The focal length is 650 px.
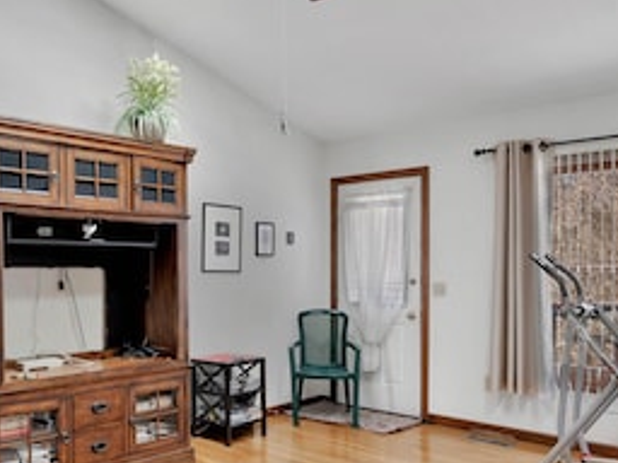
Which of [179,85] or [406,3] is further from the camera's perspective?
[179,85]

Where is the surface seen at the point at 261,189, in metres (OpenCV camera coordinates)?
(-0.44, -0.35, 5.49)

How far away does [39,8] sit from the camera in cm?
387

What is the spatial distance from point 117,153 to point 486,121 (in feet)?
9.69

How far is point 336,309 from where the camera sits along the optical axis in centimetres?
607

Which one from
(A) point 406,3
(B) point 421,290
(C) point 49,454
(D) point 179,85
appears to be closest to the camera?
(C) point 49,454

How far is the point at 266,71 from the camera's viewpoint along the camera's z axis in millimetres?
4950

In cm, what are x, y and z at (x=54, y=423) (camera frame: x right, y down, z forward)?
(-138, 103, 326)

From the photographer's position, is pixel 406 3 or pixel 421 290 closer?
pixel 406 3

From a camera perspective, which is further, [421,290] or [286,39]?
[421,290]

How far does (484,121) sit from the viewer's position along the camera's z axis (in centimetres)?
535

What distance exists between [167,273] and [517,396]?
2.76 m

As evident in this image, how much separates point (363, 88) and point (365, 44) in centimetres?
63

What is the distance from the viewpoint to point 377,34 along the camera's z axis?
4.34 m

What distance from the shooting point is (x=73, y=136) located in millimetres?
3395

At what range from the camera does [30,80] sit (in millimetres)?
3785

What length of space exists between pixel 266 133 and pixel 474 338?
2.33m

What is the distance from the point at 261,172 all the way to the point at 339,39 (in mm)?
1433

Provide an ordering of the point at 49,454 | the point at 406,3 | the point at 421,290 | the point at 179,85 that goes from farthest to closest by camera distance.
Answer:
1. the point at 421,290
2. the point at 179,85
3. the point at 406,3
4. the point at 49,454

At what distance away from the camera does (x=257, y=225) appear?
5411 mm

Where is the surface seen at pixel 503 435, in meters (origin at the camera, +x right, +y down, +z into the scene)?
(1.38, 1.52, 5.10)

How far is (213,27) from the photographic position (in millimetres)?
4428

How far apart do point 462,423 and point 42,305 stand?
3.37m
